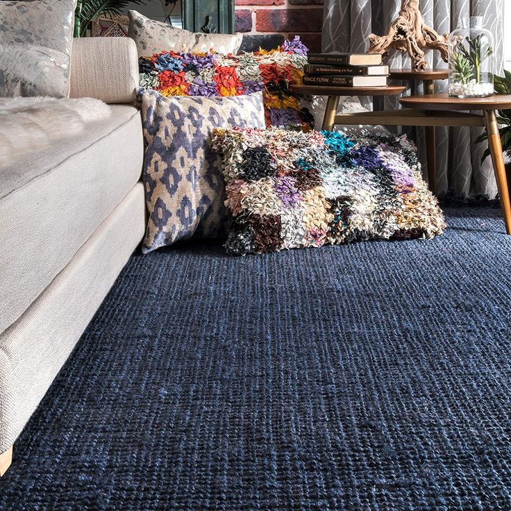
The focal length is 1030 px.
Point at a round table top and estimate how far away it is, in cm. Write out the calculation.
Pixel: (348, 91)
Endpoints: (289, 88), (403, 91)
Apparent size = sqrt((403 - 289)^2 + (91 - 88)^2) = 114 px
True size ≈ 32.3 cm
Distance from the camera = focal length * true size / apparent size = 1030 * 32.3 / 114 = 291.8 cm
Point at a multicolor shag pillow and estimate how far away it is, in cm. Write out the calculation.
Pixel: (322, 190)
Endpoints: (226, 182), (434, 198)
Apparent size = sqrt((434 - 226)^2 + (198 - 182)^2) = 209 px
True size ≈ 55.6 cm
Distance from the camera = focal length * true size / apparent size = 1030 * 55.6 / 209 = 274.0 cm
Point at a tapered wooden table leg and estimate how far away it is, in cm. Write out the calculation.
Pixel: (430, 145)
Endpoints: (428, 80), (434, 194)
Apparent size = sqrt((434 - 428)^2 + (194 - 80)^2) = 114 px
True size ≈ 35.7 cm
Distance from the camera = focal length * true size / apparent size = 1030 * 35.7 / 114 = 322.6 cm
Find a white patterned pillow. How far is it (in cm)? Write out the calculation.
Pixel: (189, 163)
Endpoints: (169, 244), (203, 98)
Apparent size = sqrt((203 - 169)^2 + (244 - 98)^2) = 150 px
True size ≈ 39.7 cm
Distance from the camera = focal length * true size / apparent size = 1030 * 39.7 / 150 = 272.6 cm
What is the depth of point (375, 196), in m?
2.748
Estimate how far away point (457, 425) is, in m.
1.909
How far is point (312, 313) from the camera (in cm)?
230.8
